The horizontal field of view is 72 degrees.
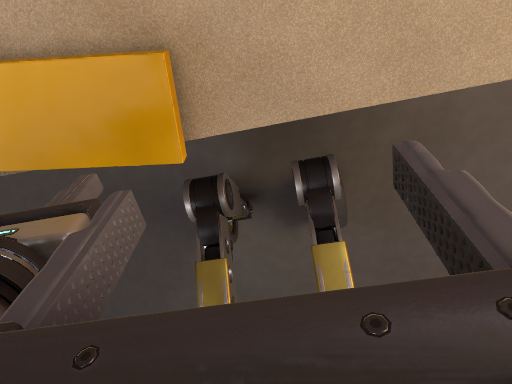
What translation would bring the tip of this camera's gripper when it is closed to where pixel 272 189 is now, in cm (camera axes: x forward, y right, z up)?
(109.3, 5.6, 0.7)

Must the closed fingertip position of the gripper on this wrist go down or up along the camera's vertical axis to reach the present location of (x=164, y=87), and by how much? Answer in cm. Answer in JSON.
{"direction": "up", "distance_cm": 10.5}

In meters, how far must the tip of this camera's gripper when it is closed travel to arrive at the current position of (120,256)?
0.063

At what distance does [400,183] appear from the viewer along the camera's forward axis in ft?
0.454

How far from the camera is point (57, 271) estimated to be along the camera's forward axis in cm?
11.0

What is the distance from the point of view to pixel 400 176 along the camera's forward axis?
134 millimetres

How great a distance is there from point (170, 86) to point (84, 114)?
0.100 m

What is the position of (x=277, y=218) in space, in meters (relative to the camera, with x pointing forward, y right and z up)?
(1.306, 0.080, -0.098)

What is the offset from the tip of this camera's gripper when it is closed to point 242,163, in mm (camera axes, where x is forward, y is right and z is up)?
(1046, -48, 95)

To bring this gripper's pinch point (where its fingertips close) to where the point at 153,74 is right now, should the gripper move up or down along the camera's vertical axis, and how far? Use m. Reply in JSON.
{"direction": "up", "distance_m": 0.116}

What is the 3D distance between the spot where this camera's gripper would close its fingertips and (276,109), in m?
0.256

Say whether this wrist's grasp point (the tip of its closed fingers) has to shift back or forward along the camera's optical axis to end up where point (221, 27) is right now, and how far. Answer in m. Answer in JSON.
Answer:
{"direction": "forward", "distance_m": 0.199}

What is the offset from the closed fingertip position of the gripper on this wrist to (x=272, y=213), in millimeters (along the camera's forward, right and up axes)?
(1143, 59, -81)

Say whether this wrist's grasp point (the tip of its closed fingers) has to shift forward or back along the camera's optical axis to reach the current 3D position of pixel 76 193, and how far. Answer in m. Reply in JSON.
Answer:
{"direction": "forward", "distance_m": 0.167}

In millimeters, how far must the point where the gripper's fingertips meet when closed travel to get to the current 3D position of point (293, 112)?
258

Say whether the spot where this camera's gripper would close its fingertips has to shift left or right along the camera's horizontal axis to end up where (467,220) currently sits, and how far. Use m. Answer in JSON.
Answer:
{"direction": "right", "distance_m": 0.054}

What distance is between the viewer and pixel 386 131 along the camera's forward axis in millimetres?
1128

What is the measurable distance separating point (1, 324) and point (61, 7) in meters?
0.359

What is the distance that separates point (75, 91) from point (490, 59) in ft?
1.401

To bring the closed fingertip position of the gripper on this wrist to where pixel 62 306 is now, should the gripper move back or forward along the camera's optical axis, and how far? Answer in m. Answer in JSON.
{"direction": "back", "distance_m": 0.052}
